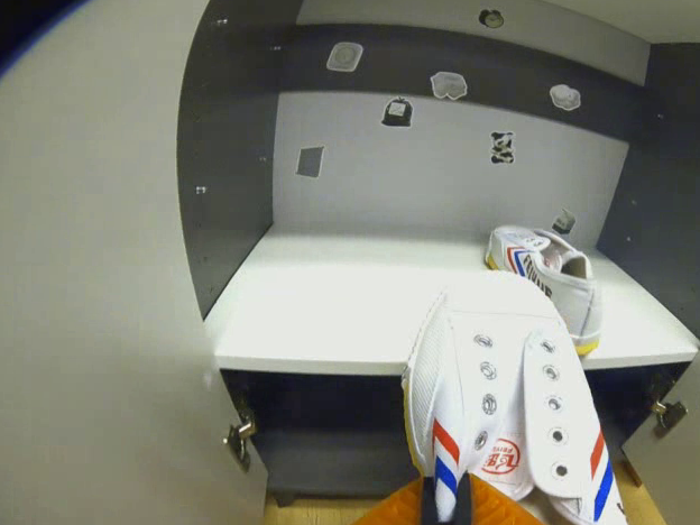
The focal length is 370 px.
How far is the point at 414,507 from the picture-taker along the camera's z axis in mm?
86

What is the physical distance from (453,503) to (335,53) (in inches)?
15.67

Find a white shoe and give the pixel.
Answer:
(505, 406)

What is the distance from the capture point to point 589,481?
0.281ft

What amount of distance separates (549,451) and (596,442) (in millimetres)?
23

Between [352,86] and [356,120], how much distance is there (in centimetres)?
4.2

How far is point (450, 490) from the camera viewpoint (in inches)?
3.72

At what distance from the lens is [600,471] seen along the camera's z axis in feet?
0.292

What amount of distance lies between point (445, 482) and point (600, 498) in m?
0.062

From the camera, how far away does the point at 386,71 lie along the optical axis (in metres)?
0.312

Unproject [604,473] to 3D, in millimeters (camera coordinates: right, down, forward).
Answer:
(94, 92, 88)

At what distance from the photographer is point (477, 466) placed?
11.4 centimetres

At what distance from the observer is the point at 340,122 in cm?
35.0

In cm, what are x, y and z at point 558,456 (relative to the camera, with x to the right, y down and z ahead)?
(7.5, 8.2, 9.9)

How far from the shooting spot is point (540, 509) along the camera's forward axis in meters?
0.089
